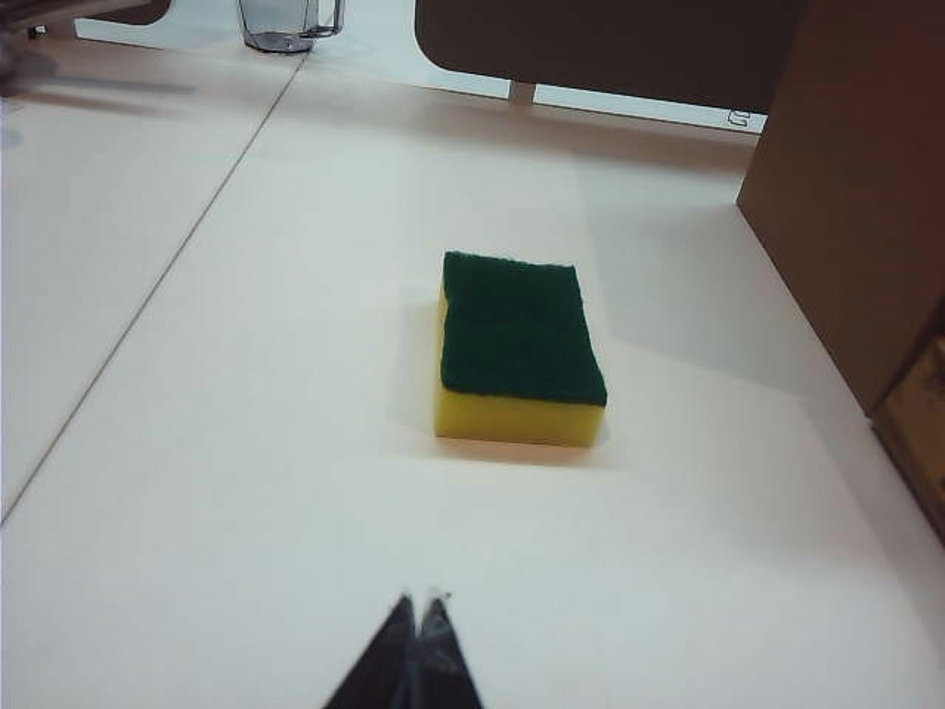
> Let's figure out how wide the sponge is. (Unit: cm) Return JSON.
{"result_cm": 6.8}
